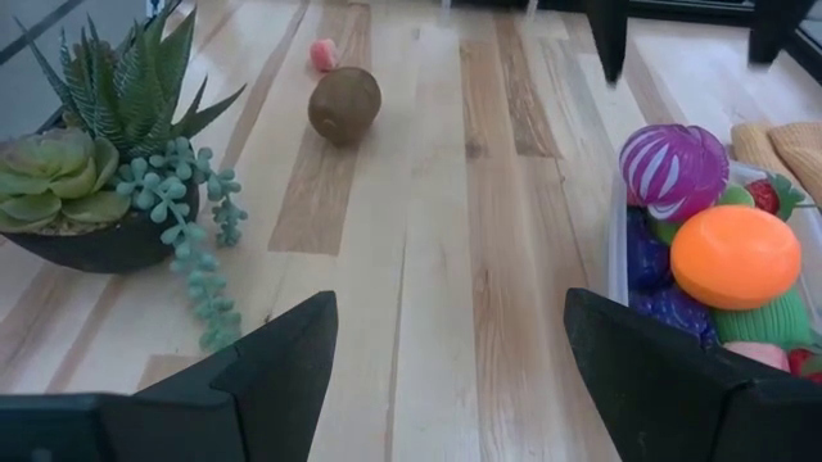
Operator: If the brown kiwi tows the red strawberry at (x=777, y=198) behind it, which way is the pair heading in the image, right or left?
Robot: Left
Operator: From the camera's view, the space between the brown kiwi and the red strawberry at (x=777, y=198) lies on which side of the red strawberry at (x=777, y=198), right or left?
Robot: Left
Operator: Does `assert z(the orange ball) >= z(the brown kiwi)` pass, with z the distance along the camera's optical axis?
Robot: No
